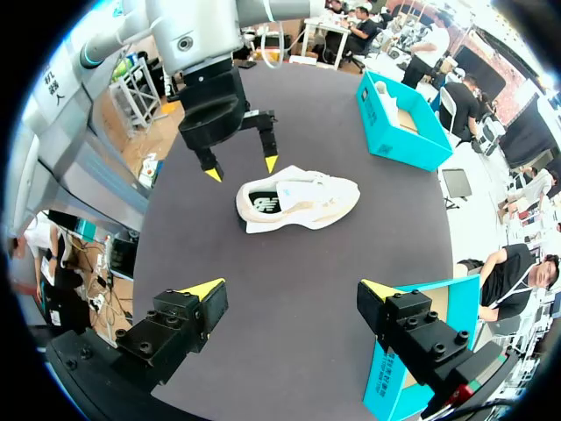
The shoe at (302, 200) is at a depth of 0.371 m.
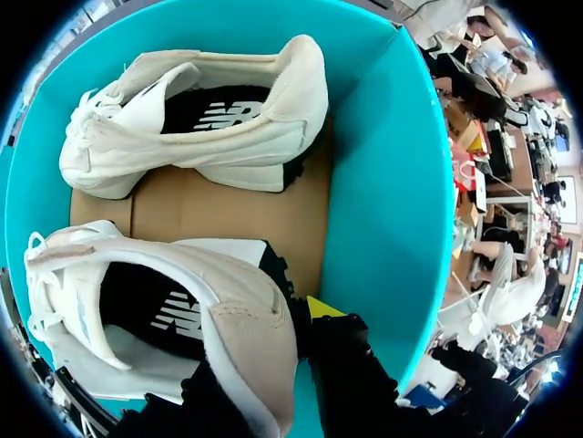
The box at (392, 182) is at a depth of 0.096 m.
